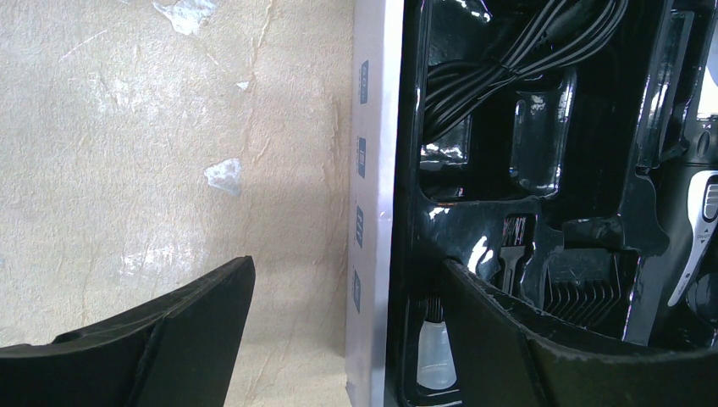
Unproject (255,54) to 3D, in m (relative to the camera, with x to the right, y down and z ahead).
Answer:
(-0.048, -0.067, 0.159)

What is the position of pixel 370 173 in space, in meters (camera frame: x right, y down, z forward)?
(0.002, -0.012, 0.131)

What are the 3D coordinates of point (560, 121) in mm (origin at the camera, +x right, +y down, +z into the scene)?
(87, -38, 161)

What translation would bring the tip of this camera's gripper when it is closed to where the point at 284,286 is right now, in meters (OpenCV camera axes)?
(-0.034, 0.017, 0.039)

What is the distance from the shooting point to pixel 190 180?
0.540 ft

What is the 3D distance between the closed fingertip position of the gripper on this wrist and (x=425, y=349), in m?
0.049

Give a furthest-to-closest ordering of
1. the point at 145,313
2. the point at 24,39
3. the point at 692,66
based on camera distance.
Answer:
the point at 692,66 > the point at 24,39 > the point at 145,313

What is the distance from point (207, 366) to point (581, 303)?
0.166 meters

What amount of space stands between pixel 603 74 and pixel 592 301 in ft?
0.348

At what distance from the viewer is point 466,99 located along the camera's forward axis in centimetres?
15.1

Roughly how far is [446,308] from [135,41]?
16.3cm

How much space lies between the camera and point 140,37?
14.7 centimetres

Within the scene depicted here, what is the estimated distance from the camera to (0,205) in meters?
0.149

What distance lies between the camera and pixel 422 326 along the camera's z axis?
0.487ft

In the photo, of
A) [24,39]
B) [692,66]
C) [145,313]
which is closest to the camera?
[145,313]

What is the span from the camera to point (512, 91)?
15.5cm

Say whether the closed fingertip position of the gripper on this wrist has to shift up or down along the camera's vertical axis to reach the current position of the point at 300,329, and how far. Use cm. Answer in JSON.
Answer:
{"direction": "down", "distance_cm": 4.1}

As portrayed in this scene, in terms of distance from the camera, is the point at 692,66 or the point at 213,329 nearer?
the point at 213,329

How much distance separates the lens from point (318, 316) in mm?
196

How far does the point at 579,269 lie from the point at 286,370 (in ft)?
0.522

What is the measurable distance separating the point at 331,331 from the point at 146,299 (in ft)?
0.307

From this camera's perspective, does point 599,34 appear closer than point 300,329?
Yes

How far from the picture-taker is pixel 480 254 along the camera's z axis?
5.86 inches

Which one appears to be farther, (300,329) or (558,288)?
(300,329)

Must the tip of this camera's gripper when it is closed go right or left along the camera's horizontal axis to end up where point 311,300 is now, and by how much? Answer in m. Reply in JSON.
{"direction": "left", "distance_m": 0.020}

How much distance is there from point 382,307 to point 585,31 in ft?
0.474

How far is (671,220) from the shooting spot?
174 mm
